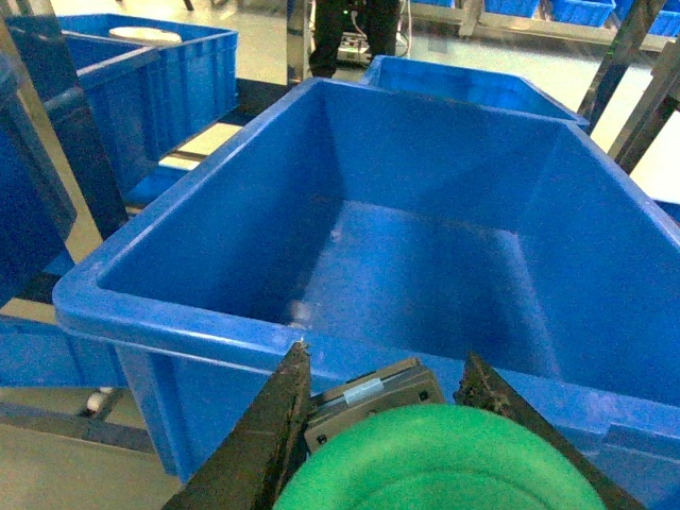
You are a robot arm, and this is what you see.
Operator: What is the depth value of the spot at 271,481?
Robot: Roughly 6.3 cm.
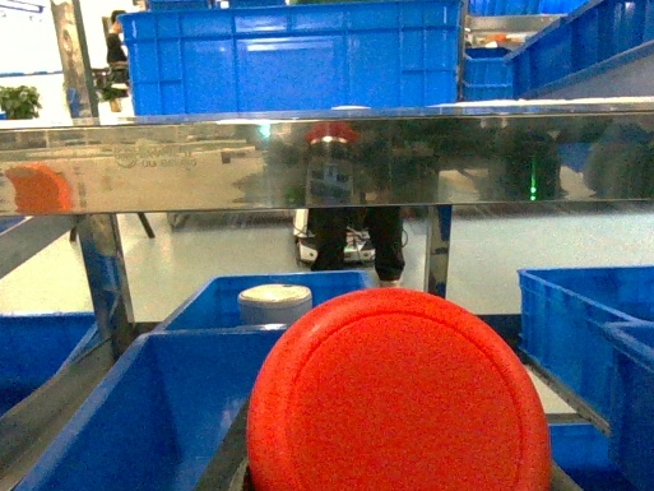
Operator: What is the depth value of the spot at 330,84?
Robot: Roughly 66.2 cm.
